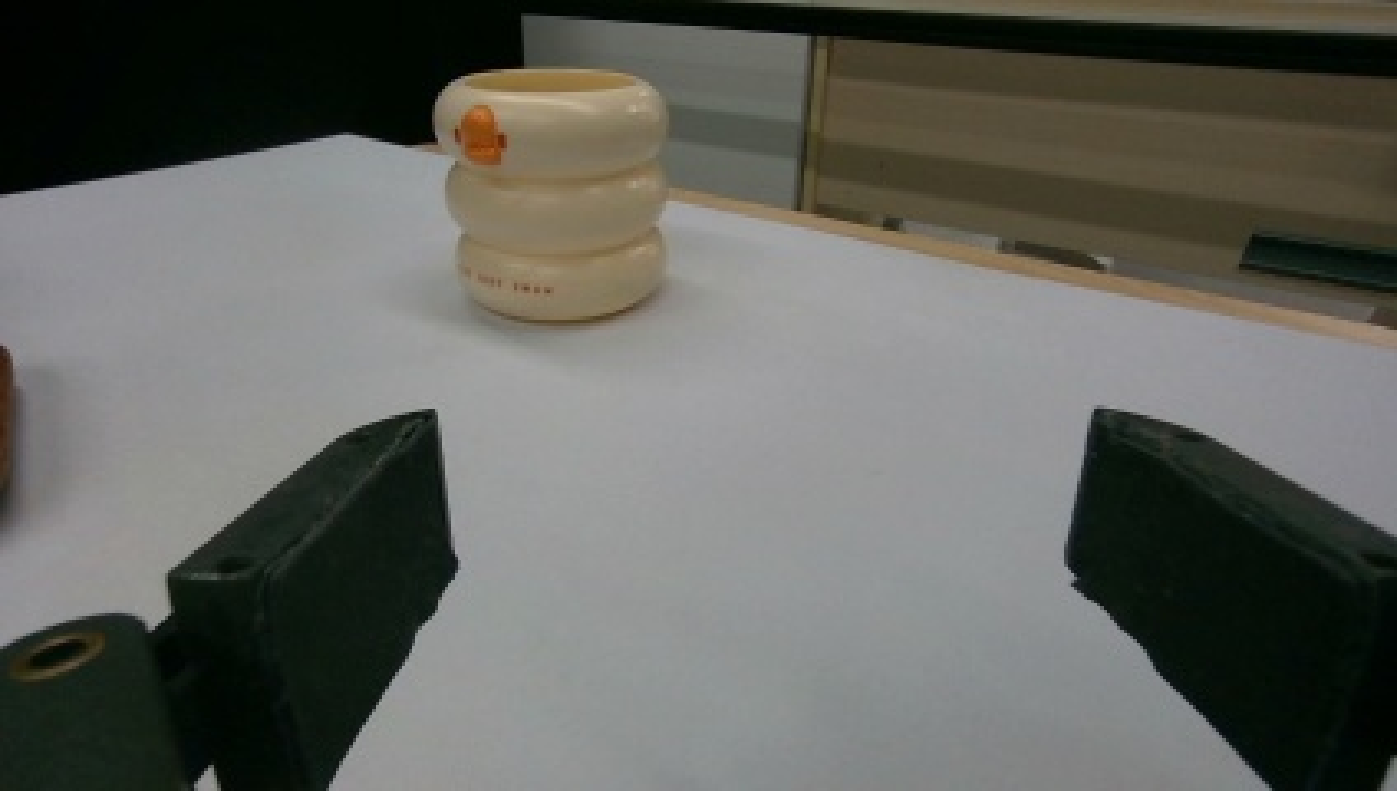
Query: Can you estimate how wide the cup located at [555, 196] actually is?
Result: I'd say 9.7 cm.
